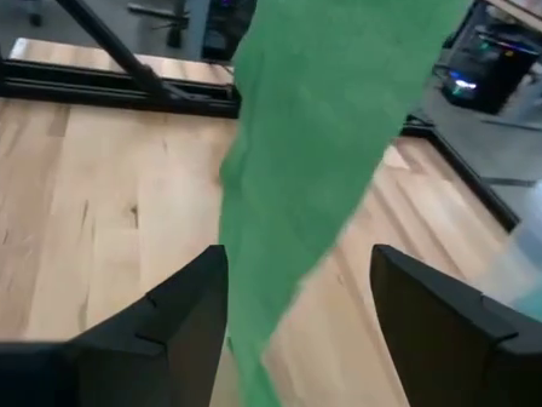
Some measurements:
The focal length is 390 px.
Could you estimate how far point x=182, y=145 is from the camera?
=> around 21.4 in
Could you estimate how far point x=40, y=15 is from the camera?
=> around 94.1 in
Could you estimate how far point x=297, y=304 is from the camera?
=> around 16.0 in
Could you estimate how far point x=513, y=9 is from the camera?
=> around 112.5 in
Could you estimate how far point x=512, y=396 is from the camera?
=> around 2.2 in
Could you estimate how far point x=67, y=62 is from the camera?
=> around 24.2 in
